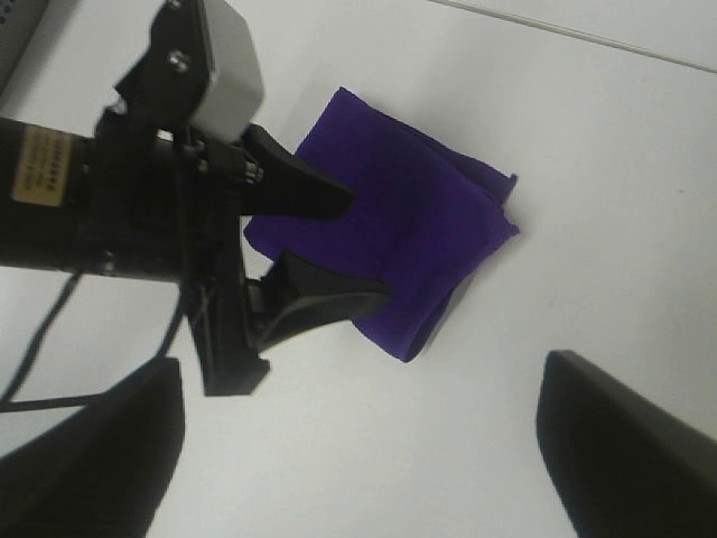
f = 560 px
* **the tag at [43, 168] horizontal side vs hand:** left
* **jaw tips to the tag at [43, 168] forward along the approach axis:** 4.3 inches
